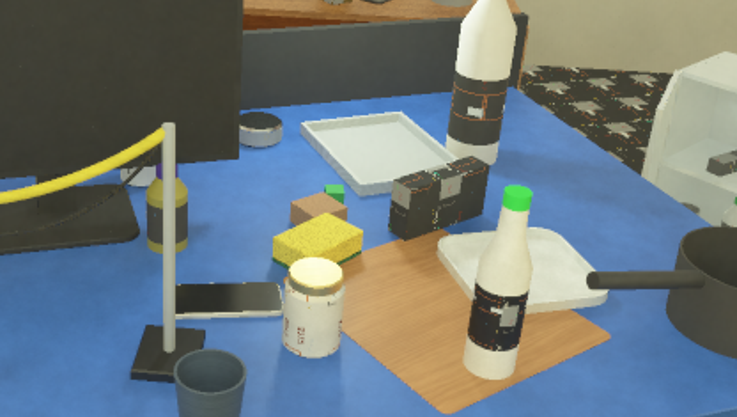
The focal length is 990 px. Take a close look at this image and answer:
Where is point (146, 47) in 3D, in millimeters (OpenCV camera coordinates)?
(-305, -222, 1326)

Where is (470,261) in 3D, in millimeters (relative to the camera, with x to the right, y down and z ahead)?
(140, 73, 1405)

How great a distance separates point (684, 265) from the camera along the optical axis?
50.54 inches

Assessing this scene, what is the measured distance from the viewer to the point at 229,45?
137.0 centimetres

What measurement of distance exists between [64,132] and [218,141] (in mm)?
225

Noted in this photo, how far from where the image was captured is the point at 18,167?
1.34m

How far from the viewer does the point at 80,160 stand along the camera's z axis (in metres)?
1.37

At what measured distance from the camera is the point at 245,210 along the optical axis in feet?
4.87

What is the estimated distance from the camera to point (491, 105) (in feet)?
5.38

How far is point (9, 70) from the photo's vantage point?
127.2 cm

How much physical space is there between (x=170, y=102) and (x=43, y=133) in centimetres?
18.4

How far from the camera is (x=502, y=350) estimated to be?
3.807ft

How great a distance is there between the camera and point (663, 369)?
1233 mm

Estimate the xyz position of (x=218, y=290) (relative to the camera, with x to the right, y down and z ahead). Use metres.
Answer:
(-0.194, 0.106, 1.273)
